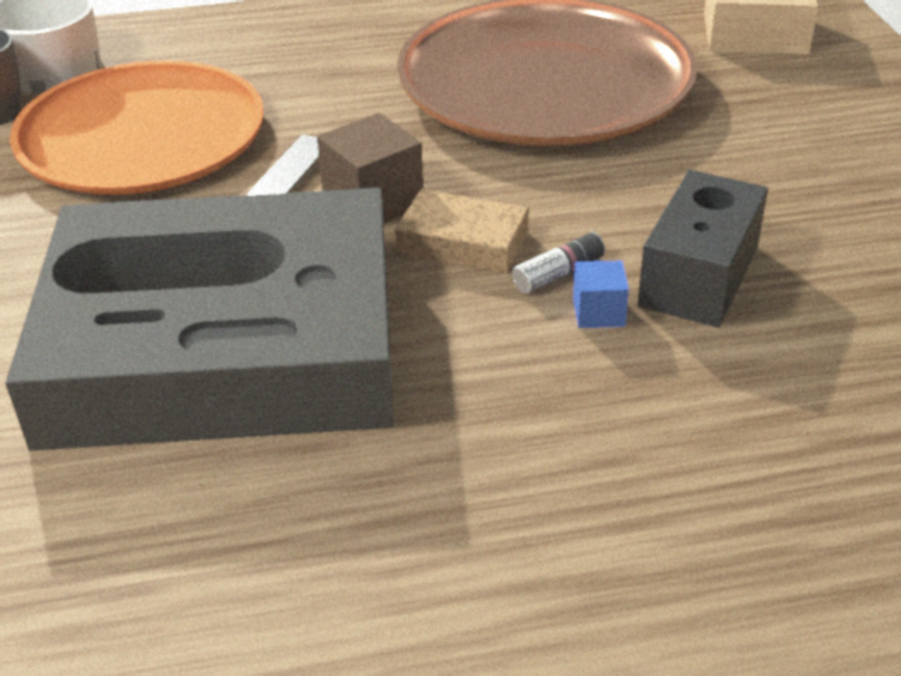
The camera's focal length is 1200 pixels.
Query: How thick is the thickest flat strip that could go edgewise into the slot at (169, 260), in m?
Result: ~0.04 m.
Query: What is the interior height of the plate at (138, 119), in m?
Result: ~0.01 m.
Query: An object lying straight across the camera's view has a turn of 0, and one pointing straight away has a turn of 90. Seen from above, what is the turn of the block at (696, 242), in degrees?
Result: ~64 deg.
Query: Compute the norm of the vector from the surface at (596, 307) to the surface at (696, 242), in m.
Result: ~0.06 m.
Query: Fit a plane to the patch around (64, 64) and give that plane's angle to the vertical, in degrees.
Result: ~5 deg.
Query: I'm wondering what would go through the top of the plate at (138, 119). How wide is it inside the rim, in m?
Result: ~0.14 m.
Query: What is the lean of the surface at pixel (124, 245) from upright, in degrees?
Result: ~0 deg.
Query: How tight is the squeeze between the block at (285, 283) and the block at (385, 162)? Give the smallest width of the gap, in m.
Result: ~0.02 m.
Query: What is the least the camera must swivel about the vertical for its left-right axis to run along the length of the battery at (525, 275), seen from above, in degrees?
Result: ~36 deg.
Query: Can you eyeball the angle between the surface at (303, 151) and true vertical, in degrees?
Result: ~90 deg.
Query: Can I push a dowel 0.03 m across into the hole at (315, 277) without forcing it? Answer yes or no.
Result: No.
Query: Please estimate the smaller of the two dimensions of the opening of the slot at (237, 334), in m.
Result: ~0.02 m.
